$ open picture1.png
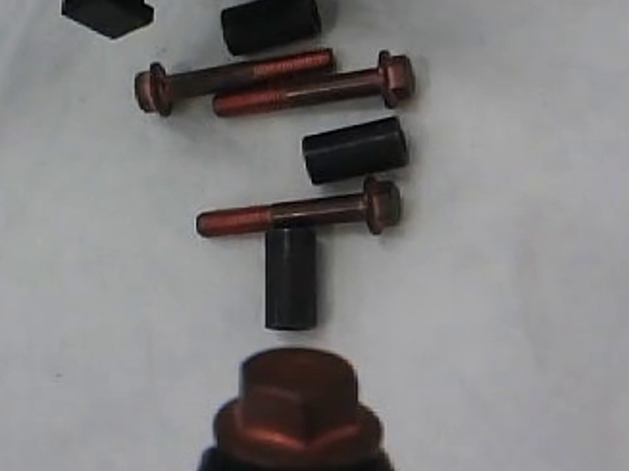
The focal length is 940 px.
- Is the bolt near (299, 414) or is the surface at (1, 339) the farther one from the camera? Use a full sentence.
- Between the bolt near (299, 414) and the surface at (1, 339), the object deeper in the scene is the surface at (1, 339).
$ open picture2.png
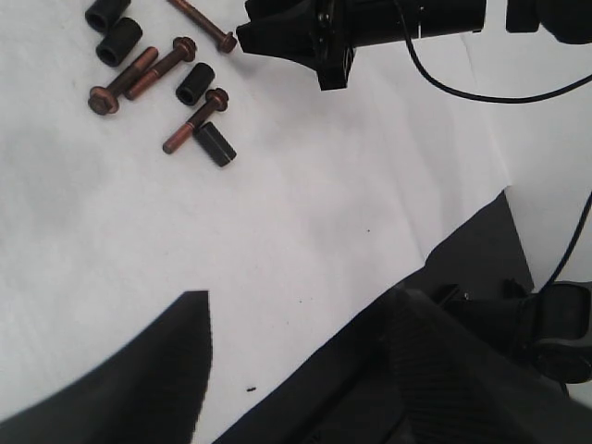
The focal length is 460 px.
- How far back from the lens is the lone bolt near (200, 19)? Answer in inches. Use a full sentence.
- The lone bolt near (200, 19) sits 15 in from the camera.
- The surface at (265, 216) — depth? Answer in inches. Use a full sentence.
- The camera's distance to the surface at (265, 216) comes out to 16 in.
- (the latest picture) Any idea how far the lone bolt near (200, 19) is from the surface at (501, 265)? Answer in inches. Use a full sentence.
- The distance of the lone bolt near (200, 19) from the surface at (501, 265) is about 23 in.
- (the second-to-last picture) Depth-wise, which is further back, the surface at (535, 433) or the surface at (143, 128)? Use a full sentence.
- Of the surface at (535, 433) and the surface at (143, 128), the camera is farther from the surface at (143, 128).
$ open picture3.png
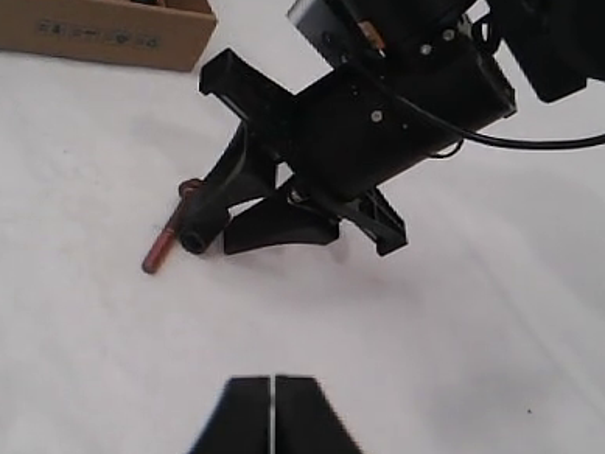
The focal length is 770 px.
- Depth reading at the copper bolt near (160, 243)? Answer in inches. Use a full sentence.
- The z-distance from the camera to the copper bolt near (160, 243) is 17 in.
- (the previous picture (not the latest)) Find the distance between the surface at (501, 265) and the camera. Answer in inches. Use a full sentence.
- From where the picture was taken, the surface at (501, 265) is about 29 in away.
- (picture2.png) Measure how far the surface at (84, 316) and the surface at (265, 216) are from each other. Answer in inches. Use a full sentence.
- In the real scene, the surface at (84, 316) and the surface at (265, 216) are separated by 6 in, point to point.
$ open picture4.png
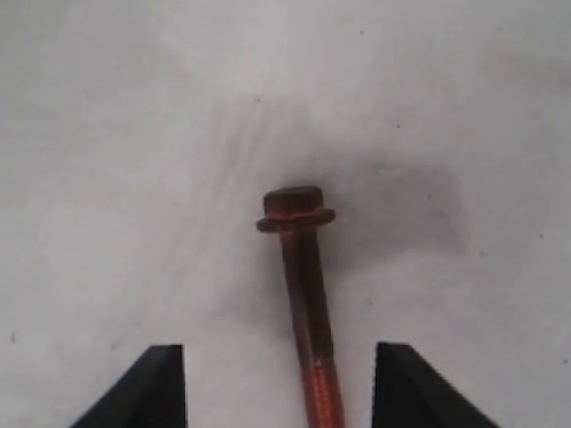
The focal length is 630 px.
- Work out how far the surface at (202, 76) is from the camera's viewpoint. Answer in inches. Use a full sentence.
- Seen from the camera, the surface at (202, 76) lies at a depth of 6 in.
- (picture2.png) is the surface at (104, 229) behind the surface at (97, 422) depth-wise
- yes
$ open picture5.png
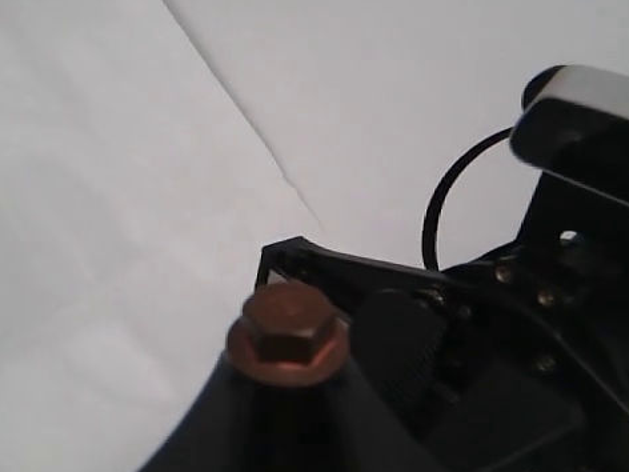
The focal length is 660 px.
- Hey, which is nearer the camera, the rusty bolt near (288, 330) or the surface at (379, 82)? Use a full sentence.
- For the rusty bolt near (288, 330) versus the surface at (379, 82), closer to the camera is the rusty bolt near (288, 330).
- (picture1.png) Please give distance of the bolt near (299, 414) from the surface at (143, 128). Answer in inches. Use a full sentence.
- The real-world distance between the bolt near (299, 414) and the surface at (143, 128) is approximately 10 in.
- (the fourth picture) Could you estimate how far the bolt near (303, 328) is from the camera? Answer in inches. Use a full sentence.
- The distance between the lens and the bolt near (303, 328) is 6 in.
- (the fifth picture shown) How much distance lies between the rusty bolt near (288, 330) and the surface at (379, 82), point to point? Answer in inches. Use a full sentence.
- As the crow flies, the rusty bolt near (288, 330) to the surface at (379, 82) is 25 in.
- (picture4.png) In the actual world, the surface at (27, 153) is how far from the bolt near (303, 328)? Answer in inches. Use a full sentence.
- The segment joining the surface at (27, 153) and the bolt near (303, 328) has a length of 3 in.
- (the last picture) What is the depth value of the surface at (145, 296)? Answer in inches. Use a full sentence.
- The z-distance from the camera to the surface at (145, 296) is 19 in.
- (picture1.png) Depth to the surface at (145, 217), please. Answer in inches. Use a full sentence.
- From where the picture was taken, the surface at (145, 217) is about 14 in away.
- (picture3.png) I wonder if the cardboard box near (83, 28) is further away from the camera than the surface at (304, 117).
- yes
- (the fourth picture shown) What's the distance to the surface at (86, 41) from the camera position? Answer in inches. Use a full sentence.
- The depth of the surface at (86, 41) is 6 in.
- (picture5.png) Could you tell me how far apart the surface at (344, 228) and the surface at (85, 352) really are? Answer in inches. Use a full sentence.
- The straight-line distance between the surface at (344, 228) and the surface at (85, 352) is 16 in.
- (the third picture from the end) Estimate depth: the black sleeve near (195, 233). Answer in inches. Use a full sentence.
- Measured from the camera, the black sleeve near (195, 233) is 18 in away.
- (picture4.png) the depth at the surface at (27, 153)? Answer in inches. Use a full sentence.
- The surface at (27, 153) sits 6 in from the camera.
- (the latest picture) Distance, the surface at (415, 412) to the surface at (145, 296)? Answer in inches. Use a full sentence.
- In the real scene, the surface at (415, 412) and the surface at (145, 296) are separated by 14 in, point to point.
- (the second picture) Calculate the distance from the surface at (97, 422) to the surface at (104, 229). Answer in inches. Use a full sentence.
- Going straight from the surface at (97, 422) to the surface at (104, 229) covers 10 in.
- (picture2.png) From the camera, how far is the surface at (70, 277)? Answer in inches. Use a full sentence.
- The depth at the surface at (70, 277) is 11 in.
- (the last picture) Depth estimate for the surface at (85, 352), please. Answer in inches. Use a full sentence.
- The camera sees the surface at (85, 352) at a depth of 17 in.
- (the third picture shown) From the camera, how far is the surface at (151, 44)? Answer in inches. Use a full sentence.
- In camera coordinates, the surface at (151, 44) has a depth of 20 in.
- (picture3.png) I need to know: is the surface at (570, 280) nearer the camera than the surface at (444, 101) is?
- no
